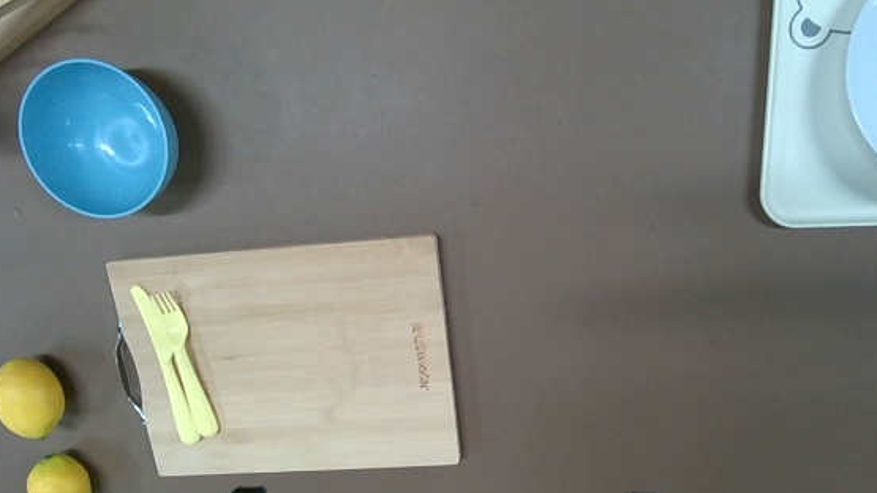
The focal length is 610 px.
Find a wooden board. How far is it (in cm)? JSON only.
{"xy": [318, 340], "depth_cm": 60.8}
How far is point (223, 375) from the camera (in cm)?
62.4
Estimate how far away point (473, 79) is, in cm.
55.0
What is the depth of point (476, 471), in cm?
64.9
